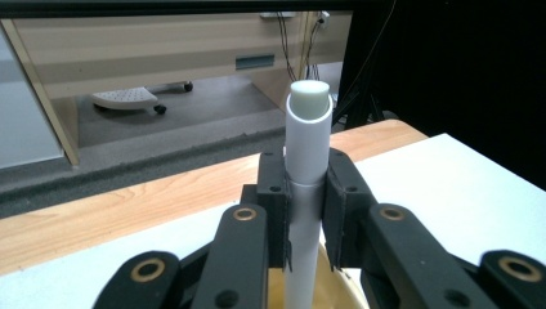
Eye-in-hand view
<question>State how much farther from the camera the spot at column 305, row 237 is than the cream cap at column 309, row 103.</question>
<answer>2.5 centimeters.</answer>
<question>Check: the spot at column 269, row 177 nearer than 4 centimeters to camera? True or false?</question>
<answer>False.</answer>
<question>Range to the spot at column 155, row 89?</question>
<answer>193.6 centimeters.</answer>
<question>Between the spot at column 68, row 39 and the spot at column 65, row 135, what's closest to the camera?</question>
<answer>The spot at column 68, row 39.</answer>
<question>Give the 3D distance separating the cream cap at column 309, row 103 and the spot at column 305, row 237.</question>
<answer>5.3 centimeters.</answer>
<question>Estimate the true distance between the spot at column 519, row 16 and the spot at column 269, row 177.</question>
<answer>134.0 centimeters.</answer>
<question>distance from camera to the spot at column 519, row 16?</question>
<answer>98.1 centimeters.</answer>
<question>depth from camera for the spot at column 112, row 63</question>
<answer>112.7 centimeters.</answer>
